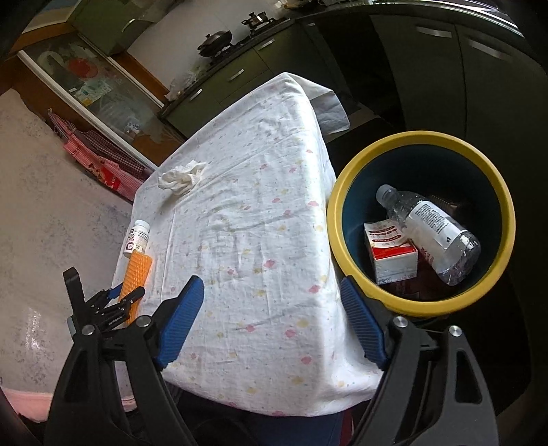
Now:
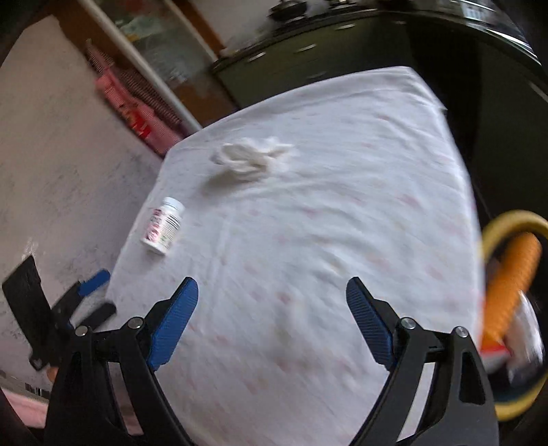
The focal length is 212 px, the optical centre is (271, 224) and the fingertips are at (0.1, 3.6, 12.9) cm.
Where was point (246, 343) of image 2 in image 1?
[184, 284]
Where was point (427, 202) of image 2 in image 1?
[275, 163]
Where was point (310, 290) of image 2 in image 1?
[211, 238]
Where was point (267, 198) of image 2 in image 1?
[192, 200]
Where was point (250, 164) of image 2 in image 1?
[180, 182]
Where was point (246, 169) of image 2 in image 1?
[178, 187]
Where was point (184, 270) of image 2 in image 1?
[153, 262]
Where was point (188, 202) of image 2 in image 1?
[152, 222]
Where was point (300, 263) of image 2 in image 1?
[206, 227]
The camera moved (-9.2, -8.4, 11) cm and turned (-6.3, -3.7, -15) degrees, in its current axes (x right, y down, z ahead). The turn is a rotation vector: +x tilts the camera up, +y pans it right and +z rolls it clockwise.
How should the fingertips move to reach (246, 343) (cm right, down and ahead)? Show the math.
Same point in image 1: (184, 284)
Lens distortion: too large to triangulate
Depth by eye: about 16.4 cm
Right of the camera: about -2.2 cm
Down from the camera: about 10.5 cm
From the fingertips = (right, down, depth) - fingertips = (-2.2, 10.5, 16.4) - (0.1, 3.6, 12.9) = (-2.3, 6.9, 3.5) cm
Between the fingers? no
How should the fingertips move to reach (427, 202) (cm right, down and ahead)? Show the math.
Same point in image 1: (275, 163)
Lens distortion: too large to triangulate
Depth by eye: about 14.9 cm
Right of the camera: about 13.9 cm
Down from the camera: about -2.0 cm
From the fingertips = (right, down, depth) - fingertips = (13.9, -2.0, 14.9) - (0.1, 3.6, 12.9) = (13.8, -5.6, 2.0) cm
Between the fingers? no
